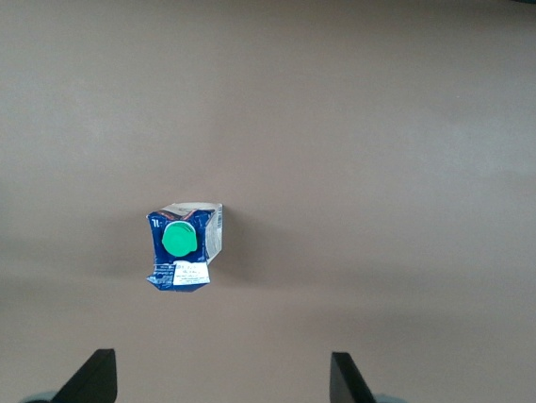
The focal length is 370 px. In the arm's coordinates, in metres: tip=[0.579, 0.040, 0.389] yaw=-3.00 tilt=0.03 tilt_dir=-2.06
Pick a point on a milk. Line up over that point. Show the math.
Milk: at (184, 247)
Going straight down, the gripper lands at: (237, 243)
Offset right in the picture ≈ -0.048 m
Offset up in the picture ≈ 0.025 m
Picture right, in the arm's axes = (cos(yaw), sin(yaw)) = (cos(-3.00), sin(-3.00)) = (-0.990, -0.141)
Picture up, in the arm's axes = (-sin(yaw), cos(yaw)) = (0.141, -0.990)
Move = offset right × picture right + offset up × picture up = -0.048 × (-0.990, -0.141) + 0.025 × (0.141, -0.990) = (0.051, -0.018) m
Target = tip + move = (0.579, 0.040) + (0.051, -0.018) = (0.630, 0.022) m
Distance to move = √(0.051² + (-0.018)²) = 0.054 m
Already lined up (within 0.02 m)? 0.054 ≥ 0.02, so no
